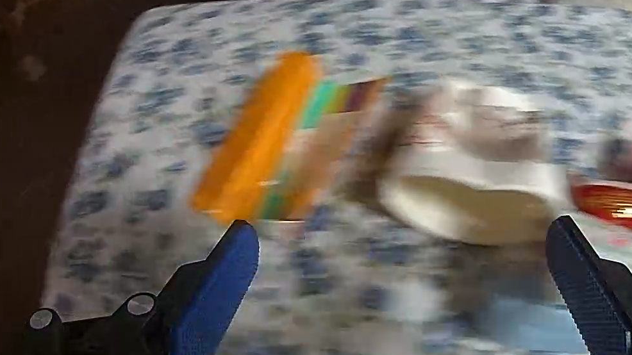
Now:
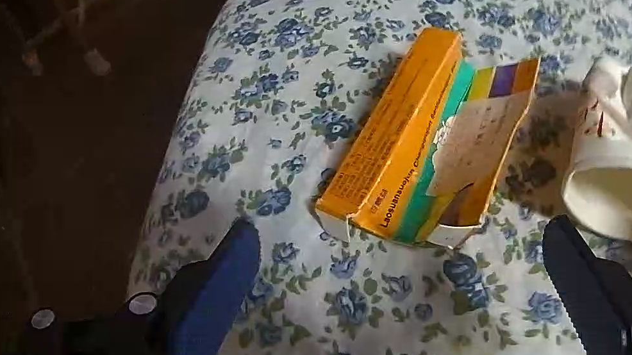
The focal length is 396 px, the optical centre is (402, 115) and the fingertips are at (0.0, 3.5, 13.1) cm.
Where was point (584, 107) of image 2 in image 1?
[410, 122]
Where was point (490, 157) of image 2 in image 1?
[330, 165]
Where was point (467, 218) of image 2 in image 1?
[296, 215]
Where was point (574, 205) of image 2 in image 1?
[406, 208]
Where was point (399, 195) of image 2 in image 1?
[254, 196]
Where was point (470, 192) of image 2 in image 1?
[308, 194]
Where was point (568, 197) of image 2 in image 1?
[398, 201]
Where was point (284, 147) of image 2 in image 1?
[171, 153]
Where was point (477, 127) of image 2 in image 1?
[328, 138]
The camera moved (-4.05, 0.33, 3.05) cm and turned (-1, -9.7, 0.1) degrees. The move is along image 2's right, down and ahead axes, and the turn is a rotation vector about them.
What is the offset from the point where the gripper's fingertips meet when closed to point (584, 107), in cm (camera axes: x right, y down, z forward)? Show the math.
Match in image 1: (410, 122)
Lens distortion: too large to triangulate
Depth by eye ≈ 16.1 cm
Right of the camera ≈ 8.0 cm
Down from the camera ≈ -0.3 cm
Offset = (right, down, depth) − fingertips = (8.0, -0.3, 16.1) − (0.0, 3.5, 13.1) = (8.0, -3.8, 3.0) cm
Between the fingers? no
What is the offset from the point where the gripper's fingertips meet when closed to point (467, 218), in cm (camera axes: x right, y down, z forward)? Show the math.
Match in image 1: (296, 215)
Lens distortion: too large to triangulate
Depth by eye ≈ 14.1 cm
Right of the camera ≈ 2.4 cm
Down from the camera ≈ 3.8 cm
Offset = (right, down, depth) − fingertips = (2.4, 3.8, 14.1) − (0.0, 3.5, 13.1) = (2.4, 0.3, 1.0) cm
Between the fingers? maybe
